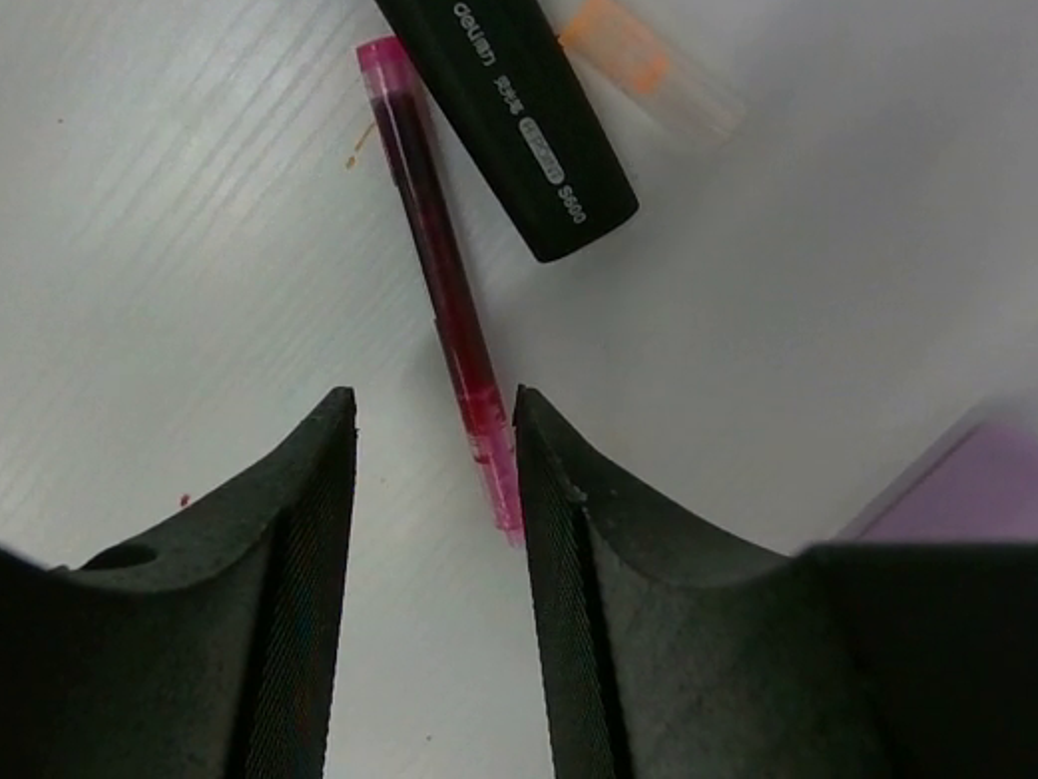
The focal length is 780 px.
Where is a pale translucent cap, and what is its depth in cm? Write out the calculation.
Location: (682, 96)
Edge pixels: (579, 9), (728, 139)
Size in pixels = sqrt((728 - 579)**2 + (139 - 9)**2) = 198 px
Physical size ~ 4.1 cm
Depth = focal length * physical size / size in pixels = 780 * 4.1 / 198 = 16.2 cm
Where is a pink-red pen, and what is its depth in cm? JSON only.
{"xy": [395, 90], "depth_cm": 15.9}
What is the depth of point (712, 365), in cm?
17.2
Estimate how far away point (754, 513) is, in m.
0.18
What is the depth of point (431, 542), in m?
0.19
